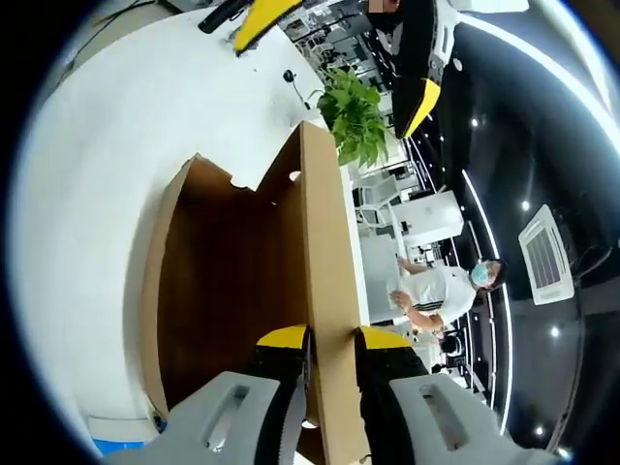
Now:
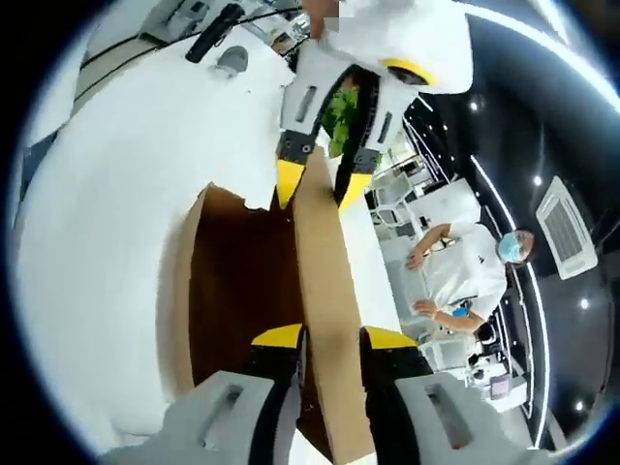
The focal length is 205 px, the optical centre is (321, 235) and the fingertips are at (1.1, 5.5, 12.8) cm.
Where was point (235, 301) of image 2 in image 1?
[208, 286]
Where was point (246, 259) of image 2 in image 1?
[226, 242]
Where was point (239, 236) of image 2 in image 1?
[222, 218]
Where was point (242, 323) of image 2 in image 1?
[218, 312]
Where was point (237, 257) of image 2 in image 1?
[216, 239]
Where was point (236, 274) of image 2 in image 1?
[212, 257]
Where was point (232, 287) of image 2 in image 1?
[207, 271]
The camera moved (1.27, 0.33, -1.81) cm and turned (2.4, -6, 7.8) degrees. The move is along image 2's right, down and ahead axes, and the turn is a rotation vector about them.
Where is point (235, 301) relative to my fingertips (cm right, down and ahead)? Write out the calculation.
In image 1: (208, 286)
Lens distortion: too large to triangulate
Depth ≈ 27.0 cm
Right of the camera ≈ -12.6 cm
Down from the camera ≈ 9.6 cm
Offset = (right, down, depth) − fingertips = (-12.6, 9.6, 27.0) − (1.1, 5.5, 12.8) = (-13.7, 4.1, 14.2) cm
Between the fingers? no
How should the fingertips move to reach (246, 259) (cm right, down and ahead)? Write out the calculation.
In image 1: (226, 242)
Lens distortion: small
Without the rotation = (226, 242) rotated by (-2.4, 6, -7.8) degrees = (253, 261)
Parallax in x = 253 − 246 = 7 px, too small to triangulate
Depth ≈ 29.5 cm
Right of the camera ≈ -11.4 cm
Down from the camera ≈ 3.5 cm
Offset = (right, down, depth) − fingertips = (-11.4, 3.5, 29.5) − (1.1, 5.5, 12.8) = (-12.5, -2.0, 16.7) cm
Between the fingers? no
